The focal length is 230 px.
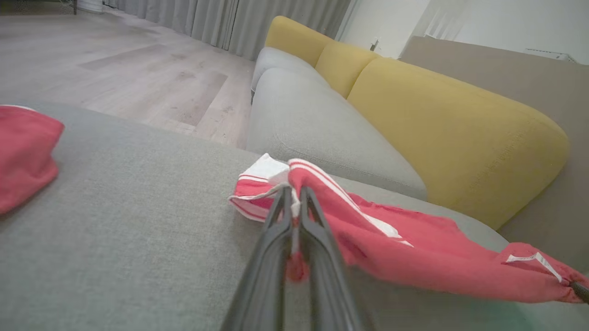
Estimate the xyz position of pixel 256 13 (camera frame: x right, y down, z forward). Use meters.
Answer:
(-0.519, -2.188, 2.981)

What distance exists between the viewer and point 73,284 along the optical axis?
0.478 feet

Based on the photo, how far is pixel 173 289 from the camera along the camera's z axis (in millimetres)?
168

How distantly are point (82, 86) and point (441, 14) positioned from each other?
87.46 inches

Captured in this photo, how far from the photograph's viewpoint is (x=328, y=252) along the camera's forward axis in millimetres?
72

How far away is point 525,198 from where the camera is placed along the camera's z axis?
2.307 feet

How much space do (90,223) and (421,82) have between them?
3.844 feet

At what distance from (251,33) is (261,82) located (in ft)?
7.823

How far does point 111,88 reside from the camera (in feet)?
3.672

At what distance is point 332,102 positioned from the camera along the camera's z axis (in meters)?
1.041

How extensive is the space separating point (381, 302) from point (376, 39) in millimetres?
2438

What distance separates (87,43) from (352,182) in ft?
6.767

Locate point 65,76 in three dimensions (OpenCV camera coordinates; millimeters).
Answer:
(-1123, -485, 1038)

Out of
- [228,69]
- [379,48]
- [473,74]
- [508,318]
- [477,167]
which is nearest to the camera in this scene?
[508,318]

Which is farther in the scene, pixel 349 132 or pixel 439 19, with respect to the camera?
pixel 439 19

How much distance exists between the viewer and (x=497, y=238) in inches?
20.79

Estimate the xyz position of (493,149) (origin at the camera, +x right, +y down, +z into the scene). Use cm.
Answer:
(57.8, -7.6, 63.6)

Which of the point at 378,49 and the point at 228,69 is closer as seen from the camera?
the point at 378,49

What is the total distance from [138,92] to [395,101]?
1351 millimetres

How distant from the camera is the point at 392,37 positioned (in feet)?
6.025

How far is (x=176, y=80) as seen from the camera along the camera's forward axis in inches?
60.89

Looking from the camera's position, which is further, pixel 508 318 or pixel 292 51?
pixel 292 51

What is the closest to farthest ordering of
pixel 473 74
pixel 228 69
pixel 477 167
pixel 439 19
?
1. pixel 477 167
2. pixel 473 74
3. pixel 439 19
4. pixel 228 69
